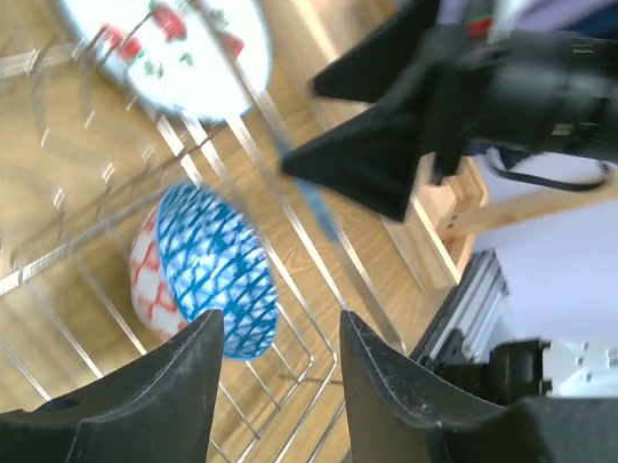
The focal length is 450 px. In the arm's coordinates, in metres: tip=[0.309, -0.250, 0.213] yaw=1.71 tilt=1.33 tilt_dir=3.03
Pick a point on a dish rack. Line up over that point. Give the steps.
Dish rack: at (54, 164)
Where the gripper would land: (72, 371)
Gap right in the image ~ -0.036 m
Gap up in the image ~ 0.135 m
Image right, in the arm's axes = (cos(yaw), sin(yaw)) = (cos(1.71), sin(1.71)) = (-0.139, 0.990)
Image up, in the arm's axes = (-sin(yaw), cos(yaw)) = (-0.990, -0.139)
Move = gap right * image right + gap up * image up = -0.036 * (-0.139, 0.990) + 0.135 * (-0.990, -0.139) = (-0.129, -0.054) m
Goal = tip + move = (0.309, -0.250) + (-0.129, -0.054) = (0.180, -0.304) m
Length of the move = sqrt((-0.129)**2 + (-0.054)**2) = 0.140 m
Already lined up (within 0.02 m)? 0.140 >= 0.02, so no
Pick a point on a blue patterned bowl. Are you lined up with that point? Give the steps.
Blue patterned bowl: at (214, 261)
Where the gripper would land: (72, 371)
Gap right in the image ~ 0.052 m
Gap up in the image ~ 0.067 m
Image right, in the arm's axes = (cos(yaw), sin(yaw)) = (cos(1.71), sin(1.71)) = (-0.139, 0.990)
Image up, in the arm's axes = (-sin(yaw), cos(yaw)) = (-0.990, -0.139)
Move = gap right * image right + gap up * image up = 0.052 * (-0.139, 0.990) + 0.067 * (-0.990, -0.139) = (-0.074, 0.042) m
Goal = tip + move = (0.309, -0.250) + (-0.074, 0.042) = (0.235, -0.208) m
Length of the move = sqrt((-0.074)**2 + 0.042**2) = 0.085 m
Lined up (within 0.02 m)? 0.085 >= 0.02, so no
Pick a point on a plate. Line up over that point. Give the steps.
Plate: at (171, 61)
Where the gripper would land: (72, 371)
Gap right in the image ~ 0.034 m
Gap up in the image ~ 0.263 m
Image right, in the arm's axes = (cos(yaw), sin(yaw)) = (cos(1.71), sin(1.71)) = (-0.139, 0.990)
Image up, in the arm's axes = (-sin(yaw), cos(yaw)) = (-0.990, -0.139)
Move = gap right * image right + gap up * image up = 0.034 * (-0.139, 0.990) + 0.263 * (-0.990, -0.139) = (-0.265, -0.003) m
Goal = tip + move = (0.309, -0.250) + (-0.265, -0.003) = (0.044, -0.253) m
Length of the move = sqrt((-0.265)**2 + (-0.003)**2) = 0.265 m
Already lined up (within 0.02 m)? 0.265 >= 0.02, so no
